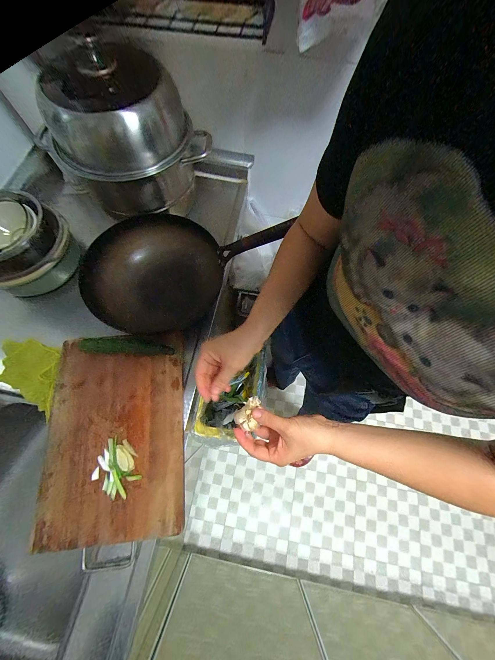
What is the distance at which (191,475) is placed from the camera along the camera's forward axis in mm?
1070

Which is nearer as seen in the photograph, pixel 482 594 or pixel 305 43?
pixel 305 43

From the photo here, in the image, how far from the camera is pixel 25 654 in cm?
45.6

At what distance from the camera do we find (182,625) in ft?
2.761

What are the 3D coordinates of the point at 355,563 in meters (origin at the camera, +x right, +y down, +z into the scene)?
(0.483, 1.041, 1.007)

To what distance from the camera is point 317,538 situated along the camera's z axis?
1.038 m

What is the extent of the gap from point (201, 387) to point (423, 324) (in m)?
0.283

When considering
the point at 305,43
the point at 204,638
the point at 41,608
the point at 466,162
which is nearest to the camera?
the point at 466,162

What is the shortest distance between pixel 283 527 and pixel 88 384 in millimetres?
1114

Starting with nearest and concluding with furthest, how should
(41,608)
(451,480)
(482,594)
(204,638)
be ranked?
1. (451,480)
2. (41,608)
3. (204,638)
4. (482,594)

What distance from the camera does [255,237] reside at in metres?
0.499

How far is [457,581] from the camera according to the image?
0.988m

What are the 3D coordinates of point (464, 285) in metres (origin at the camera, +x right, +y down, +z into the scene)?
(0.174, -0.035, 0.180)

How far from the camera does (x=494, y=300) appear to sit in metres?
0.170

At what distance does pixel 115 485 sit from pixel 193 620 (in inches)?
36.59

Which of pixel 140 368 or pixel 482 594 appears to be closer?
pixel 140 368

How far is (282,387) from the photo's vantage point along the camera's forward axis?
1.150 meters

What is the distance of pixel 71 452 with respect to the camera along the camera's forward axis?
43.1 centimetres

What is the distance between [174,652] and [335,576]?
67.3 centimetres

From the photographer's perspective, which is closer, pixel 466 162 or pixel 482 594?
pixel 466 162

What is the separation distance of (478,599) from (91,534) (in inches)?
62.76

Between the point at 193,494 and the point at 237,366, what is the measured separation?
41.03 inches

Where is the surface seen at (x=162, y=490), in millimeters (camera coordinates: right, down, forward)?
(-156, 295, 414)
